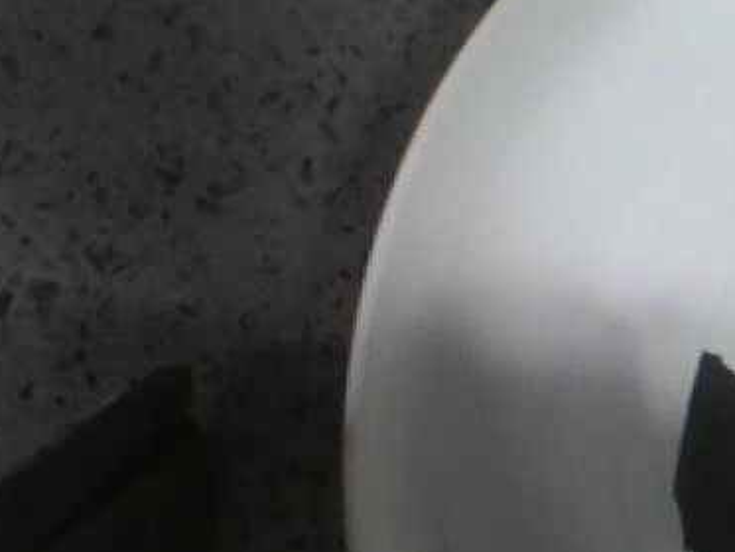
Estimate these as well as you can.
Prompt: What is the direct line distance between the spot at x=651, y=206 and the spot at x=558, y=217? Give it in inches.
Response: 0.6 in.

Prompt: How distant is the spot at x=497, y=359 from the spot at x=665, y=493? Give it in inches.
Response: 1.3 in.

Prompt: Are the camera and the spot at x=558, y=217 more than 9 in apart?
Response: No.

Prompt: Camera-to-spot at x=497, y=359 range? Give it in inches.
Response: 5.5 in.

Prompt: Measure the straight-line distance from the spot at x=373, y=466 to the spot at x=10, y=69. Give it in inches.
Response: 2.8 in.

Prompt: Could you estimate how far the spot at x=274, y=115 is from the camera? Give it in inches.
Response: 5.5 in.

